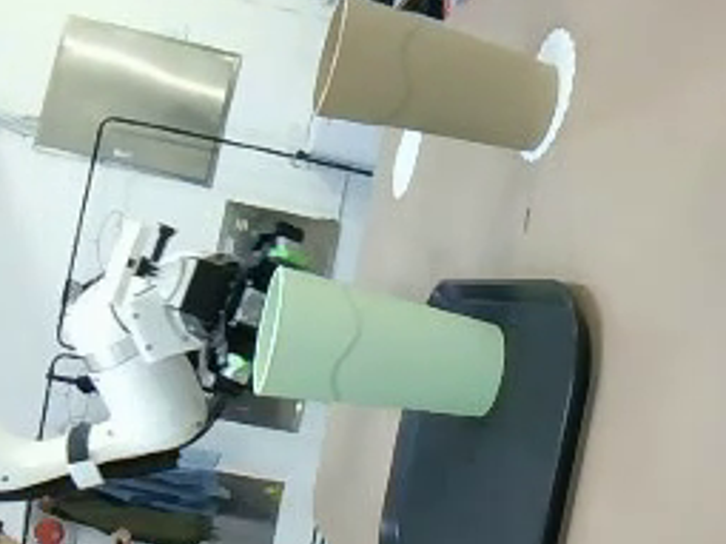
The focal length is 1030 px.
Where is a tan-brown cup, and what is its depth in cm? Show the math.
Location: (394, 69)
Endpoints: (428, 131), (449, 27)
Apparent size = sqrt((449 - 428)^2 + (131 - 27)^2) = 106 px
Real size: about 7.1 cm
Depth = focal length * real size / apparent size = 1030 * 7.1 / 106 = 69.0 cm
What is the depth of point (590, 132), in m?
0.625
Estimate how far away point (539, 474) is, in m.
0.591
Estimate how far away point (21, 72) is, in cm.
427.3
